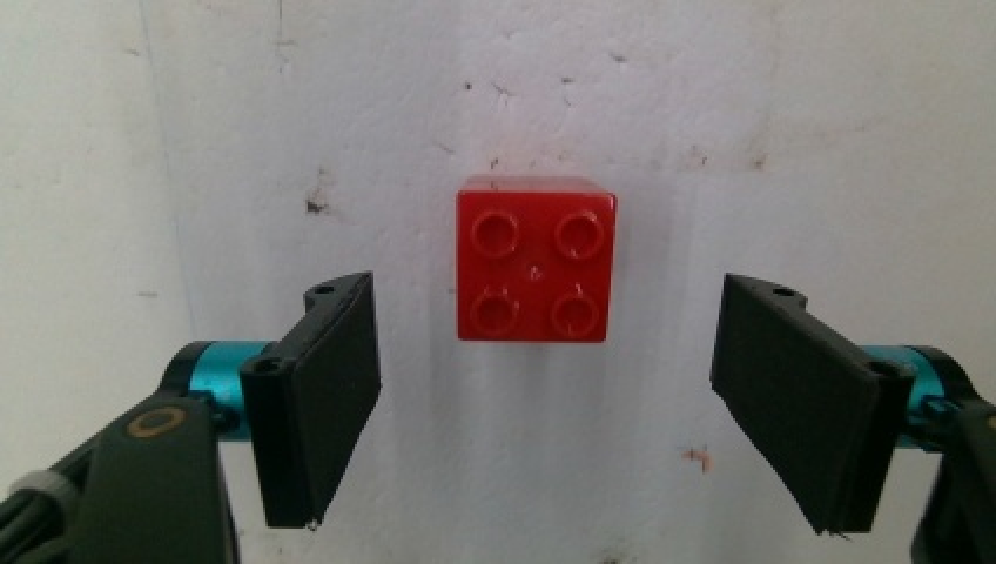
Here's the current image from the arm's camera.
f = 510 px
(1) How much distance separates the camera from the small red plastic building brick at pixel [536, 257]?
[a] 109 mm
[b] 55 mm
Solution: a
(2) Teleop here, how wide is the small red plastic building brick at pixel [536, 257] so I can set the jaws?
[a] 33 mm
[b] 10 mm
[c] 18 mm
[d] 60 mm
Solution: a
